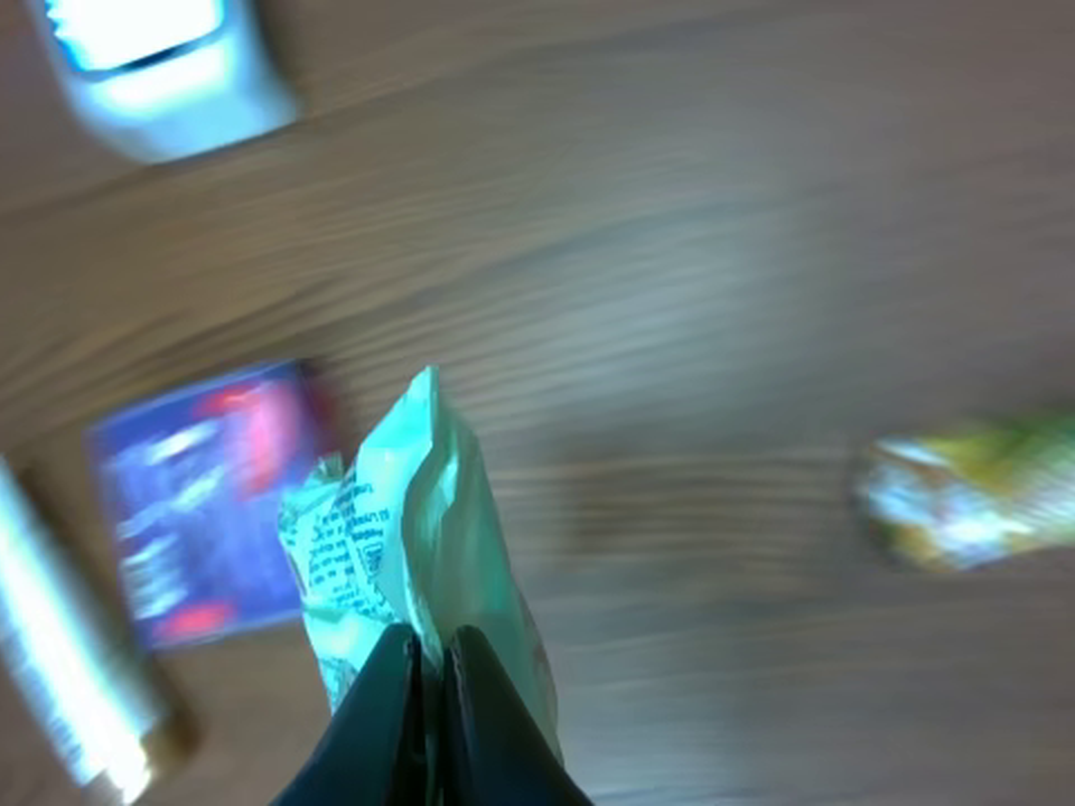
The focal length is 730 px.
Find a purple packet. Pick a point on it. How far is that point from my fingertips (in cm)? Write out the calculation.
Where the fingertips would meet: at (430, 666), depth: about 9.5 cm
Purple packet: at (202, 451), depth: about 36.5 cm
Forward = object depth - fingertip depth = 36.5 - 9.5 = 27.0 cm
Right of the fingertips: about -11.5 cm
Down from the fingertips: about -0.9 cm
Straight-line distance = sqrt(forward^2 + right^2 + down^2) = sqrt(27.0^2 + (-11.5)^2 + (-0.9)^2) = 29.4 cm
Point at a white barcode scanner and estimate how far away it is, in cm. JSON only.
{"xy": [173, 86], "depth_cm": 37.4}
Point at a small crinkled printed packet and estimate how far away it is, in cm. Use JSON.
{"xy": [993, 491], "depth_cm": 28.8}
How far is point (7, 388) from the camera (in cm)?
47.9
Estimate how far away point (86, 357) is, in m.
0.46
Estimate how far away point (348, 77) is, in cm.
40.8
